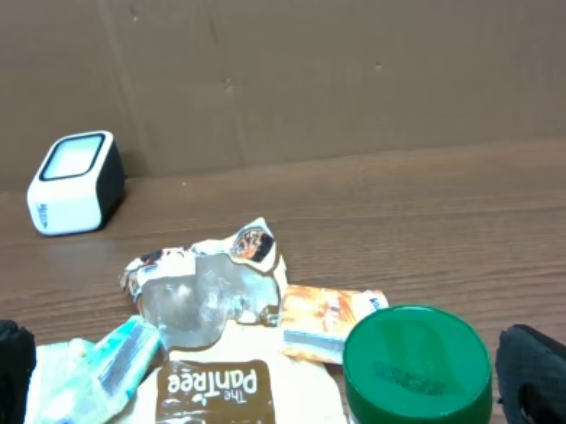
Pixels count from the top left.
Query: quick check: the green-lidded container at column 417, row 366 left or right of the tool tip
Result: Right
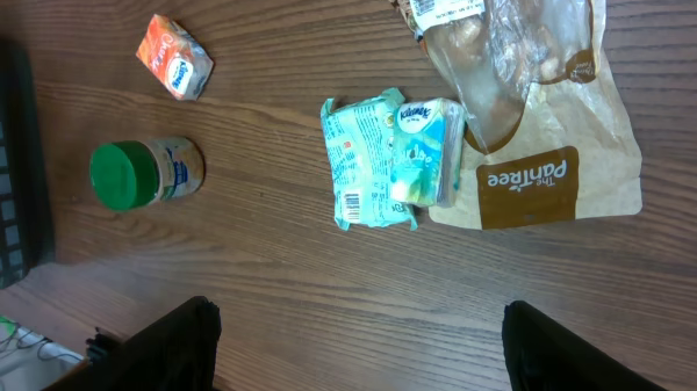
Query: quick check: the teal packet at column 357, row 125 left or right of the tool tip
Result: Left
